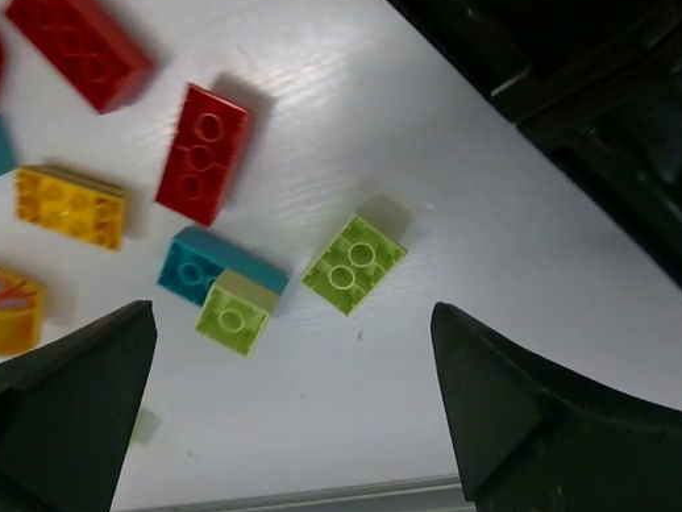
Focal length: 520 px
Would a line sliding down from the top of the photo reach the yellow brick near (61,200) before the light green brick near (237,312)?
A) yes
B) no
A
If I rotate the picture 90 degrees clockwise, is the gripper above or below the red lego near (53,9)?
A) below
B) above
A
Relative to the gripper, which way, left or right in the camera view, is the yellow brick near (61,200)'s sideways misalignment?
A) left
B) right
A
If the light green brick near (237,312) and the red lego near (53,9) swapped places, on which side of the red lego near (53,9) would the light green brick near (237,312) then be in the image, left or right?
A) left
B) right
A
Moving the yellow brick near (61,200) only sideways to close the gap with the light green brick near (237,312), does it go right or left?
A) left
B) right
B
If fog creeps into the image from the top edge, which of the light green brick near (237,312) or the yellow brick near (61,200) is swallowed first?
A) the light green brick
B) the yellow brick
B
